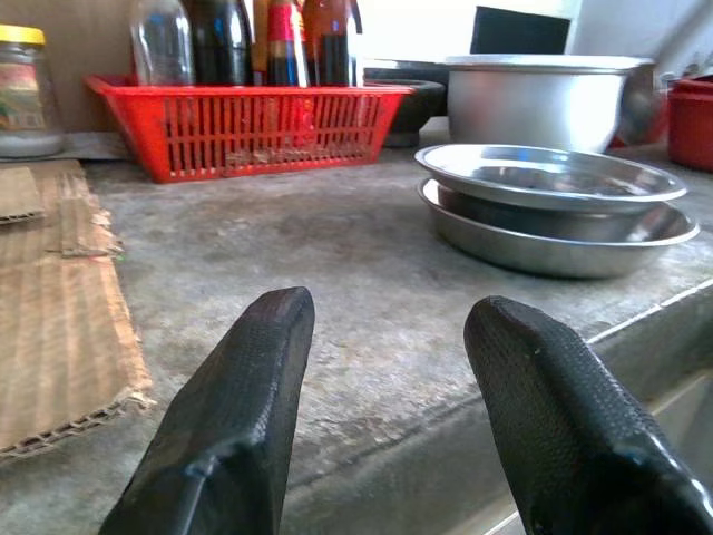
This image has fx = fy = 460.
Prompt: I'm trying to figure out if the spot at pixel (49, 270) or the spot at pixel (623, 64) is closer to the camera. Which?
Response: The spot at pixel (49, 270) sits closer.

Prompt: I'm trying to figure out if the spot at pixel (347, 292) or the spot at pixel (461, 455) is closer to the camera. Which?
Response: The spot at pixel (461, 455) sits closer.

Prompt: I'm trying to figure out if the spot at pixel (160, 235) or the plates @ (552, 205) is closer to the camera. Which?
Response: The plates @ (552, 205) sits closer.

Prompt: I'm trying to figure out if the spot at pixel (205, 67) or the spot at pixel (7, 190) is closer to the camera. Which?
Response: The spot at pixel (7, 190) sits closer.

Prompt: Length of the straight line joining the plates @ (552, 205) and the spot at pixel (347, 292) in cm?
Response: That's roughly 11.4 centimeters.

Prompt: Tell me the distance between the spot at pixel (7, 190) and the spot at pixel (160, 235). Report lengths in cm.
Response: They're about 13.5 centimeters apart.

